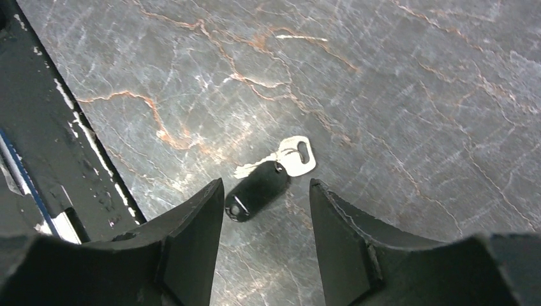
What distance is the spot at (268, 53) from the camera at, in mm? 183
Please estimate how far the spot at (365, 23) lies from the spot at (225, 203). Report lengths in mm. 145
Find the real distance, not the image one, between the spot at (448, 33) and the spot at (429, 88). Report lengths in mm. 36
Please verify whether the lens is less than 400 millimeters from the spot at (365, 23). Yes.
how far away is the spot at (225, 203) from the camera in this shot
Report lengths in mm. 179
